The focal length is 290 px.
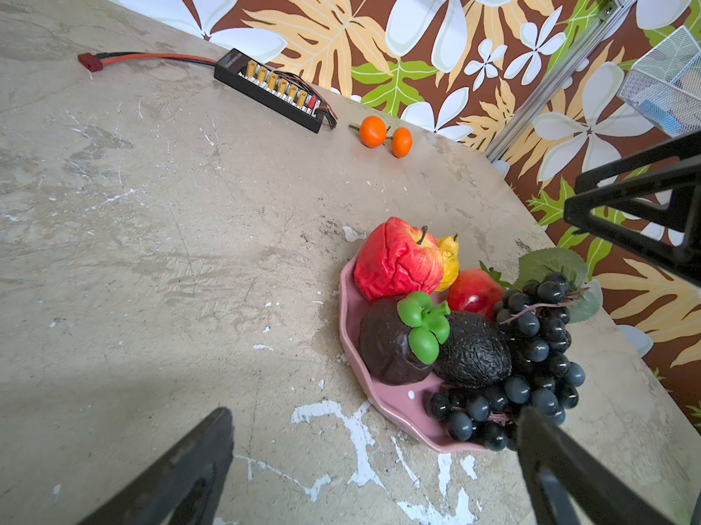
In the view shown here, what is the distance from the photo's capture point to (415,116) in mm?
673

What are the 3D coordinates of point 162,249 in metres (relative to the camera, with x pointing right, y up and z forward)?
(-0.133, 0.009, 0.223)

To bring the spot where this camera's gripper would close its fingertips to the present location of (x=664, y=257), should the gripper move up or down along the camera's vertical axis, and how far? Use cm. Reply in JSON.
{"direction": "up", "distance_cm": 5.2}

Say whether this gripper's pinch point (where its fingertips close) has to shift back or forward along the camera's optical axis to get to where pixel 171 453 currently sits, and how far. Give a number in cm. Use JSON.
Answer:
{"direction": "back", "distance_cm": 1.7}

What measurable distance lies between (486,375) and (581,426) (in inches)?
8.34

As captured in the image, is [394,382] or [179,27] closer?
[394,382]

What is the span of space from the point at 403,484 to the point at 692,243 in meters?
0.218

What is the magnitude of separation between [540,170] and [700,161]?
0.703m

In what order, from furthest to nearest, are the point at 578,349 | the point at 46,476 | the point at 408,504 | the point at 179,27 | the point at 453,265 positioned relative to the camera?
the point at 179,27
the point at 578,349
the point at 453,265
the point at 408,504
the point at 46,476

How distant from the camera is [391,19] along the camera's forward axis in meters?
0.505

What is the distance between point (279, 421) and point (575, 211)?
0.743 feet

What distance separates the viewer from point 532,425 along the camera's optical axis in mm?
84

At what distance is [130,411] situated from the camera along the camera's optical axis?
165 mm

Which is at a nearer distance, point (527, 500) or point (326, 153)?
point (527, 500)

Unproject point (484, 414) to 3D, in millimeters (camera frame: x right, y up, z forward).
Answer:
(99, -104, 209)

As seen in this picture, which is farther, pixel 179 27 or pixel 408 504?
pixel 179 27

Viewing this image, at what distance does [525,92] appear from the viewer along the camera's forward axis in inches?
27.99

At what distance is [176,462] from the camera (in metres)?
0.075

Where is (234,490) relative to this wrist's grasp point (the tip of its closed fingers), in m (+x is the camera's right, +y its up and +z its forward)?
(-0.069, -0.064, 0.068)

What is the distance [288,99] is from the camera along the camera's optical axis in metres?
0.403

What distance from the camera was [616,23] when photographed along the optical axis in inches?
23.23

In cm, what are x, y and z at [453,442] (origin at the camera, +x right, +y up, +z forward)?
(7.5, -12.2, 20.9)

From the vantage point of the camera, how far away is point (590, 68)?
2.080 ft

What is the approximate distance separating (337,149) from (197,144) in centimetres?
18.2

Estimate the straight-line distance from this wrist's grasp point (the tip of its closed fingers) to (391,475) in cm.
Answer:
13.8

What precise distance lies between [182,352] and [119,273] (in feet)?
0.211

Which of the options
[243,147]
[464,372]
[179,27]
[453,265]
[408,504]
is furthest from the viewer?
[179,27]
